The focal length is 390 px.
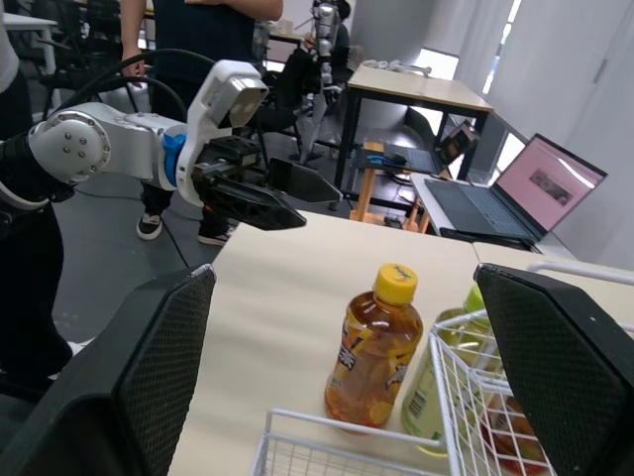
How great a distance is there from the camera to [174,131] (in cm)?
31.9

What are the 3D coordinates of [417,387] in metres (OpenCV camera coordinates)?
(0.084, 0.124, 0.327)

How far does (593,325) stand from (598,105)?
1.310 metres

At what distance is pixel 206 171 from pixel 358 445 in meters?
0.260

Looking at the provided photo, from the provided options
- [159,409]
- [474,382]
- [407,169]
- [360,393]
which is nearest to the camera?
[159,409]

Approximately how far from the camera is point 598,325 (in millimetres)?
67

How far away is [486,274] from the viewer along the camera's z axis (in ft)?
0.332

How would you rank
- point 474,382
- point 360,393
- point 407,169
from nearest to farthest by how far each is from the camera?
point 474,382 → point 360,393 → point 407,169

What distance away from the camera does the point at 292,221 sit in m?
0.277

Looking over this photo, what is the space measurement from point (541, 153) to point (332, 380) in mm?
1034

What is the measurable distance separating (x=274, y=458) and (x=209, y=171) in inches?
9.11

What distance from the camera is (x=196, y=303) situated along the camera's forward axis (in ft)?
0.286

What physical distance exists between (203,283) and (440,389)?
130 millimetres

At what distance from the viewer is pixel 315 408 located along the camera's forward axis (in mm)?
360

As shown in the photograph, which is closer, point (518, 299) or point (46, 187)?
point (518, 299)

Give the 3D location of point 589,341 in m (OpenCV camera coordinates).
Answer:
(0.046, 0.017, 0.064)

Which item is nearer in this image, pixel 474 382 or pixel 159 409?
pixel 159 409

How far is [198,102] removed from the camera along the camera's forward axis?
28.5 cm

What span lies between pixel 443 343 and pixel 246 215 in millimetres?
158

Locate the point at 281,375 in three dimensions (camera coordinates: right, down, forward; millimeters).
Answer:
(-36, 134, 385)

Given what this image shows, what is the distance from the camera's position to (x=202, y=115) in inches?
11.35

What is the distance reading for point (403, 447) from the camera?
1.101 feet

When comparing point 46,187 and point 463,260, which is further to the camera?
point 463,260
